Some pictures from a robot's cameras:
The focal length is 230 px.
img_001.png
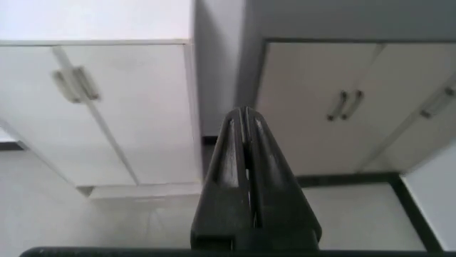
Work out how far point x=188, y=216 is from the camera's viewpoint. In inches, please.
41.7
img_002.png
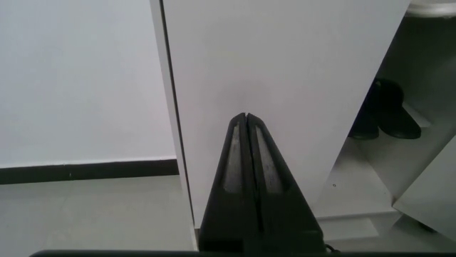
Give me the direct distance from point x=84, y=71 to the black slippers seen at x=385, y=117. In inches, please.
26.0
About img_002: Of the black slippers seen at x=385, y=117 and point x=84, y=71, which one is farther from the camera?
point x=84, y=71
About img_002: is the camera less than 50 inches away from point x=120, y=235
Yes.
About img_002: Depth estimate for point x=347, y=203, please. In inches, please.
22.3
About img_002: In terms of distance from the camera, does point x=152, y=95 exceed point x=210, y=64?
Yes.
